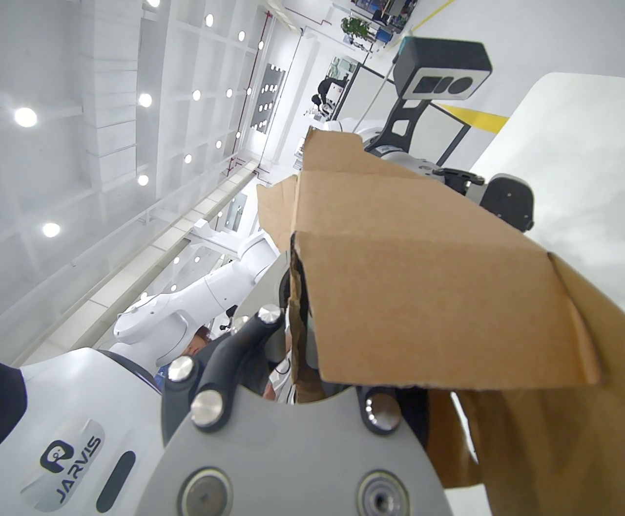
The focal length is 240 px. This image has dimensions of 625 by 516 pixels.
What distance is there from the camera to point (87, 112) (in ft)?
10.196

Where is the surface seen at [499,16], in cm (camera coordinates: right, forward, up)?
(120.0, 124.9, 140.2)

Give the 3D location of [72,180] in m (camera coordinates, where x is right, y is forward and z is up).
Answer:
(-3.534, 3.243, 0.930)

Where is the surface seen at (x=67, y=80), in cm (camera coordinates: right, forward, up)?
(-314.9, 268.4, 212.0)

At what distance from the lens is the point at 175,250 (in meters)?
4.947

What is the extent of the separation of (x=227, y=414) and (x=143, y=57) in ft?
17.453

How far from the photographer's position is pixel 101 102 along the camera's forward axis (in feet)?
10.306

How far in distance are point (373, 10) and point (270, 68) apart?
2864 millimetres

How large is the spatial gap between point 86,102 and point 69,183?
1210 millimetres

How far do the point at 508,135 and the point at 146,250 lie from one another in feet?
18.504

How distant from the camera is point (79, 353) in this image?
0.354m

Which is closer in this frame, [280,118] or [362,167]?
[362,167]

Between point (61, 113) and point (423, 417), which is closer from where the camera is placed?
point (423, 417)

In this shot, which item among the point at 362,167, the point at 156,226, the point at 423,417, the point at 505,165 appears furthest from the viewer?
the point at 156,226

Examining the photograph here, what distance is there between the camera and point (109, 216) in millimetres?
3954

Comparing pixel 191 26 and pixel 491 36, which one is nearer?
pixel 491 36

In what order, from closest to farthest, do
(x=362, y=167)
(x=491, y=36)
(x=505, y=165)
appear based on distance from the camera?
1. (x=362, y=167)
2. (x=505, y=165)
3. (x=491, y=36)

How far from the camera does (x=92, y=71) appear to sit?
2.852 meters

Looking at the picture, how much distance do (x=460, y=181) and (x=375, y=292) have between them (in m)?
0.225

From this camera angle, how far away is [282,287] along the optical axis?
0.096m

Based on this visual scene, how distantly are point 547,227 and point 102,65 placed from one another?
4.792 m

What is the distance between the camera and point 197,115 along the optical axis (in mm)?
4725

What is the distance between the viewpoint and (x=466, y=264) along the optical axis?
2.68 inches
